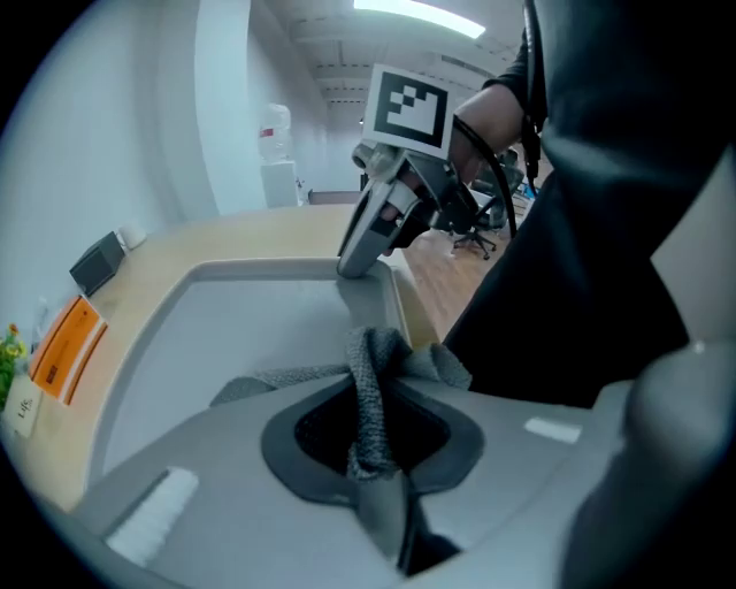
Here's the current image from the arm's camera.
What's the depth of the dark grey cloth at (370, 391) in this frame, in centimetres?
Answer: 8.9cm
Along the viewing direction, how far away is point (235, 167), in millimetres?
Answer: 757mm
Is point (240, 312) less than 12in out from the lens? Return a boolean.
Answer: true
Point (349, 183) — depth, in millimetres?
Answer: 4035mm
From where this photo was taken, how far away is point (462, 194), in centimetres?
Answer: 14.2cm
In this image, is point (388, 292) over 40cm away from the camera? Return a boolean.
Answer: false
